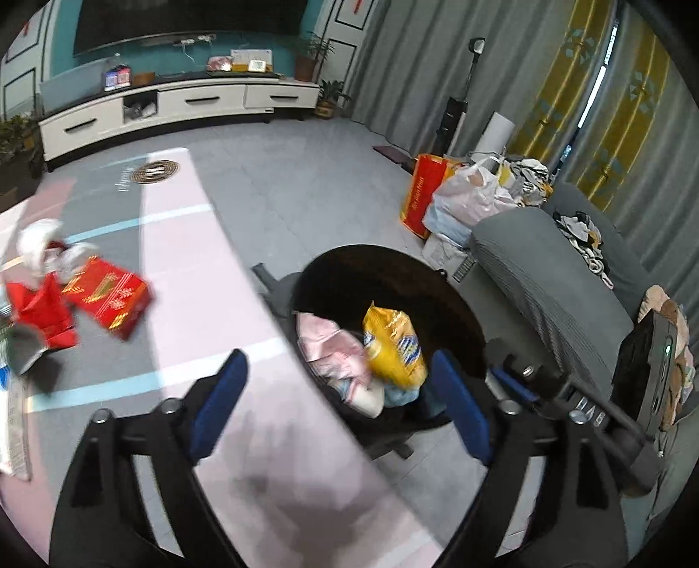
1. How much larger is the depth of the spot at pixel column 532, row 122 than that of the spot at pixel column 533, row 239?
49 cm
2. What's the as-the-crow-flies distance from the spot at pixel column 150, row 117 to the spot at pixel column 532, row 122?
234 cm
3. How far away from the viewer does the spot at pixel column 513, row 192 sit?
94 cm
4. Is it the spot at pixel column 150, row 117 or the spot at pixel column 316, row 117 that's closer to the camera?
The spot at pixel column 150, row 117
5. what depth is the spot at pixel column 482, row 403 at
7 cm
6. Measure the straight-line distance from the spot at pixel column 227, row 455 to the spot at pixel column 533, row 239.
81 cm
